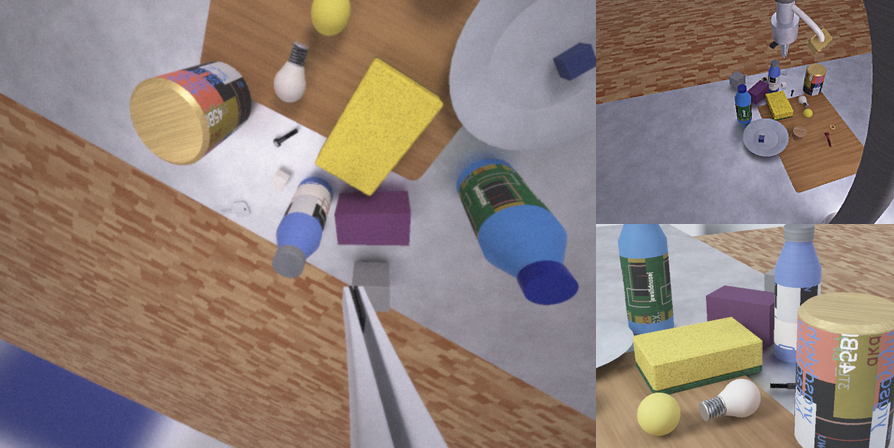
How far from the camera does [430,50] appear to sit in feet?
0.870

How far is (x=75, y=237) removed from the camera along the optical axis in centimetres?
197.4

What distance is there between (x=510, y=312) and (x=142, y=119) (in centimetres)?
51.6

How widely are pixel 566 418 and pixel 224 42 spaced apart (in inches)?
108.90

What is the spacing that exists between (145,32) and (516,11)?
351 mm

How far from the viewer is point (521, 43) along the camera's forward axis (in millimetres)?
245

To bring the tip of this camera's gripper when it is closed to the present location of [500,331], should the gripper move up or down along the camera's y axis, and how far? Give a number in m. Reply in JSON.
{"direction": "down", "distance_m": 0.133}

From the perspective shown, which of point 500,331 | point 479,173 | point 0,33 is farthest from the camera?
point 500,331

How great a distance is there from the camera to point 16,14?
1.104ft

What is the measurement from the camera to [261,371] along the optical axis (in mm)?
2437

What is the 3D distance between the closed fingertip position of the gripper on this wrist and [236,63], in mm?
286

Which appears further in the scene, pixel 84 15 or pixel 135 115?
pixel 84 15

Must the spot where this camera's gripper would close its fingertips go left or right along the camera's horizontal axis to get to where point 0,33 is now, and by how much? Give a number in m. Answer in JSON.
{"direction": "left", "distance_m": 0.385}

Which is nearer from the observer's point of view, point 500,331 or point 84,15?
point 84,15

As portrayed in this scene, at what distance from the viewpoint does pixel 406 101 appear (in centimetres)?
26.2

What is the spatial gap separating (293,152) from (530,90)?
9.31 inches

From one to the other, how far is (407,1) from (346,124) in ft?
0.362

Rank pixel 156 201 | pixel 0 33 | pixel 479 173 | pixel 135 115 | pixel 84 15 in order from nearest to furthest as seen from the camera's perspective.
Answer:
pixel 135 115 → pixel 479 173 → pixel 84 15 → pixel 0 33 → pixel 156 201

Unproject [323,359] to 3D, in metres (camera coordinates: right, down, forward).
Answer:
(0.186, 0.986, 2.122)

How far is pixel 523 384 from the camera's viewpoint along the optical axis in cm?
176.9

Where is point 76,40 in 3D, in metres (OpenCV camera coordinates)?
(-0.256, -0.212, 0.338)

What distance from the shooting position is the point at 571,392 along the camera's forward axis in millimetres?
483

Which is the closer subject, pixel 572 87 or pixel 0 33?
pixel 572 87

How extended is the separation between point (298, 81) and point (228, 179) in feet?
0.557

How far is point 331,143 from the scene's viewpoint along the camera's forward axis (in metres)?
0.301

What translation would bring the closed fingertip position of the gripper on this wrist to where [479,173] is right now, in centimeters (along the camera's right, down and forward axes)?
(15.9, -8.2, 16.7)

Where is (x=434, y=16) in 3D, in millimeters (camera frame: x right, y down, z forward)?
(118, -178, 252)
